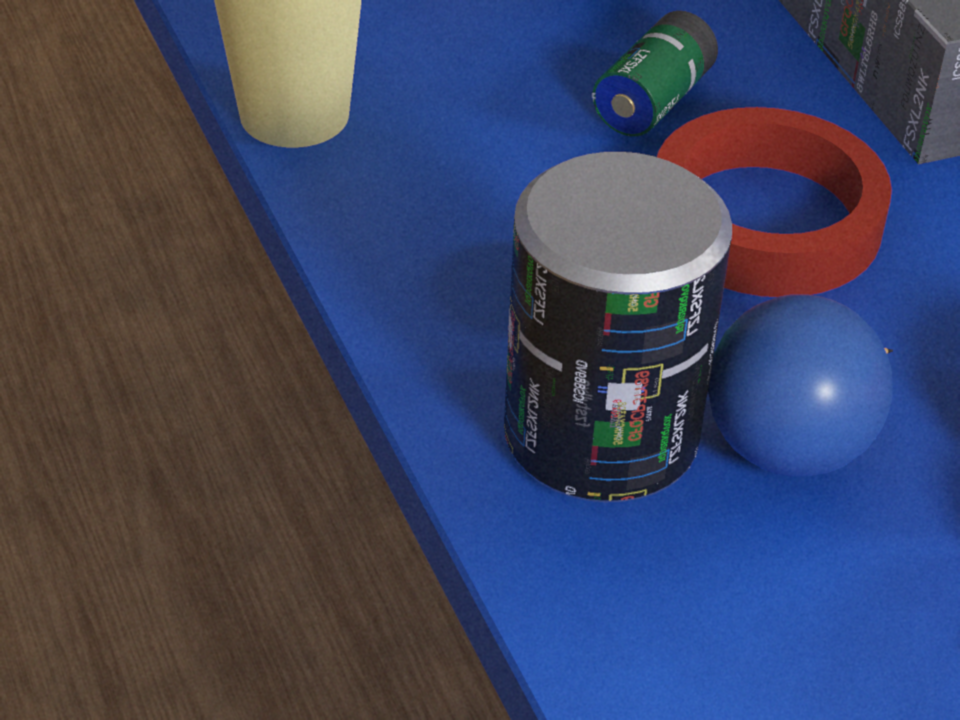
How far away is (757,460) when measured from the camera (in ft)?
2.167

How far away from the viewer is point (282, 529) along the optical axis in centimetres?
154.9

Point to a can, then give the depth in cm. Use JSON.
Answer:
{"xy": [613, 323], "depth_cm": 60.5}

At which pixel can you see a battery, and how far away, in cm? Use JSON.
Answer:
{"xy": [655, 73], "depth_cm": 81.7}

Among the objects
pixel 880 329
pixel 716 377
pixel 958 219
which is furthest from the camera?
pixel 958 219

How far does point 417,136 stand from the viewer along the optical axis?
830mm

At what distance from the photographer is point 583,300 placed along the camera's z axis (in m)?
0.602

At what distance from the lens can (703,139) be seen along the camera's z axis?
795 millimetres

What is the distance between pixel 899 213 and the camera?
79.8 cm

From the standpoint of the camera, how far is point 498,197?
79.9cm

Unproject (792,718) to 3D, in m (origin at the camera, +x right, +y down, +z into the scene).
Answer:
(0.103, 0.118, 0.604)

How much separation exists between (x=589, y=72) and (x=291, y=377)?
2.813ft

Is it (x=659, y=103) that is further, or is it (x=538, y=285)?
(x=659, y=103)

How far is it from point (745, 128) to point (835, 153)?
0.133 feet

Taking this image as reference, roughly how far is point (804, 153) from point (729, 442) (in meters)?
0.191

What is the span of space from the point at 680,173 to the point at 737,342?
6.6 cm

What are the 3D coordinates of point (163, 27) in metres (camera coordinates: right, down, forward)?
(-0.155, -0.163, 0.899)

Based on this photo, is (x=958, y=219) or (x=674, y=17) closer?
(x=958, y=219)

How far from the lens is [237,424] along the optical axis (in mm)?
1638
